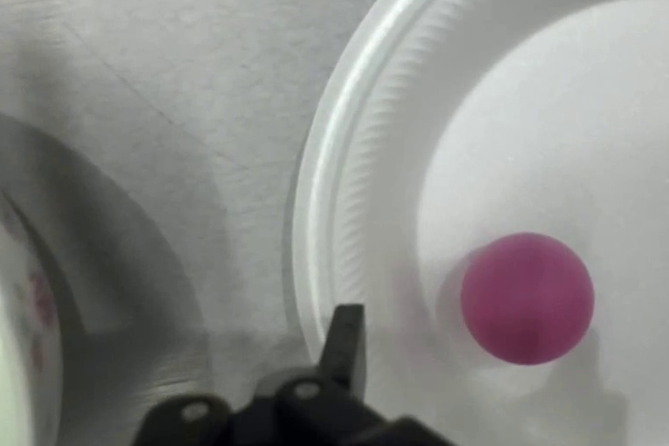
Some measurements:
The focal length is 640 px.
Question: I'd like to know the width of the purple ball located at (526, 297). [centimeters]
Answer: 4.1 centimeters

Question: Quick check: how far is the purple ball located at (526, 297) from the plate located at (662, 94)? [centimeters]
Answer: 8.0 centimeters

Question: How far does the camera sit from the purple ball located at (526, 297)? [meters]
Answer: 0.190 meters

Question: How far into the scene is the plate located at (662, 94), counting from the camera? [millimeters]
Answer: 204 millimeters

